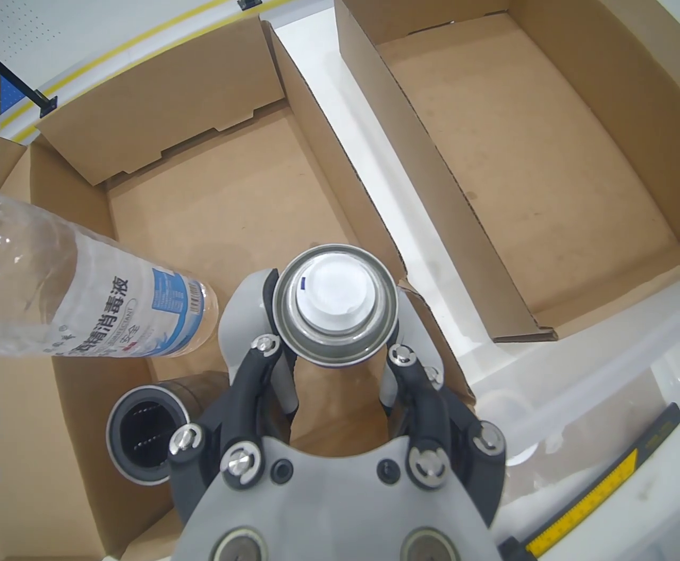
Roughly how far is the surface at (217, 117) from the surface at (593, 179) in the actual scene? 34.4 cm
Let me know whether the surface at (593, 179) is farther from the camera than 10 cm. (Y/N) Y
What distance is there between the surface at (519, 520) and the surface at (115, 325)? 28.2 cm
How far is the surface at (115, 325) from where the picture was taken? 11.6 cm
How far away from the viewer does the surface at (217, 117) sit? 22.6 cm
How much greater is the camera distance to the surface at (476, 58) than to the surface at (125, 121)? 3.9 cm
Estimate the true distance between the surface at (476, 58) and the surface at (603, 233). 21.1 cm
